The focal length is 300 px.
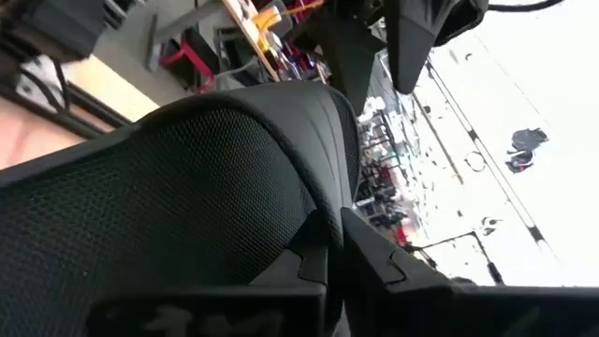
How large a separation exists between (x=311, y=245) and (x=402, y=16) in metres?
0.135

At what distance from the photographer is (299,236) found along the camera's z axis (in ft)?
0.264

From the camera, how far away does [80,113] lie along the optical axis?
471 millimetres

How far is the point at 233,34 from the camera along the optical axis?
2637 mm

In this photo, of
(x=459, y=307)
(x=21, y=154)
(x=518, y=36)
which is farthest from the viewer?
(x=518, y=36)

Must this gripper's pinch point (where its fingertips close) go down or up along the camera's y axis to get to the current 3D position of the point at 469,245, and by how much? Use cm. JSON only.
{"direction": "down", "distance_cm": 71.3}

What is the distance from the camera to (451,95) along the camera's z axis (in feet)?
11.333

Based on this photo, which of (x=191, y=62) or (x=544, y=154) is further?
(x=544, y=154)

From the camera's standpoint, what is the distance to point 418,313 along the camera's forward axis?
0.144ft

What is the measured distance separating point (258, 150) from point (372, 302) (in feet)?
0.242

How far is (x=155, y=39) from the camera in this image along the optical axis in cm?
225.5

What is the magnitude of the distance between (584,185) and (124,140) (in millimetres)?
3542

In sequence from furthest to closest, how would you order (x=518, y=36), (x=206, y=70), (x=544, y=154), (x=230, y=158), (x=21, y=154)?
(x=518, y=36)
(x=544, y=154)
(x=206, y=70)
(x=21, y=154)
(x=230, y=158)

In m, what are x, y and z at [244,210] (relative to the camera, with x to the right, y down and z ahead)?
(-0.023, 0.016, 0.123)

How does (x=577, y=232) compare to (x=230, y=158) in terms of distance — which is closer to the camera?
(x=230, y=158)

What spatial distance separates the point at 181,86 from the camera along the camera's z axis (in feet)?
8.051

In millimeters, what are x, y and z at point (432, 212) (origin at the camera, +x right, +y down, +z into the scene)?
(1430, 439, 3261)

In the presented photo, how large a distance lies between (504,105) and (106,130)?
143.01 inches

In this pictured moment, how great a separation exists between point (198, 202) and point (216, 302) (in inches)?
3.40

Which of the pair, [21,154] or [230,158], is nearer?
[230,158]

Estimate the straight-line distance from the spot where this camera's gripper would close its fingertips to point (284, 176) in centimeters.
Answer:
2.9

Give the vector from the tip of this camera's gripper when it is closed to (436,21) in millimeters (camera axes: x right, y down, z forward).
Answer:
(64, -101, 55)

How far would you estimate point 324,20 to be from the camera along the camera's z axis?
0.215 m

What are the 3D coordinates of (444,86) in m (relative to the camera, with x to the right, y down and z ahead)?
(1.678, -0.998, 3.516)

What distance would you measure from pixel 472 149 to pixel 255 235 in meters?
3.596

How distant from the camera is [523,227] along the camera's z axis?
9.095ft

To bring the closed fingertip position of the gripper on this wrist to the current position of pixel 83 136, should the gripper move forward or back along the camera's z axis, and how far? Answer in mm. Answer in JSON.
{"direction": "forward", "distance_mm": 359}
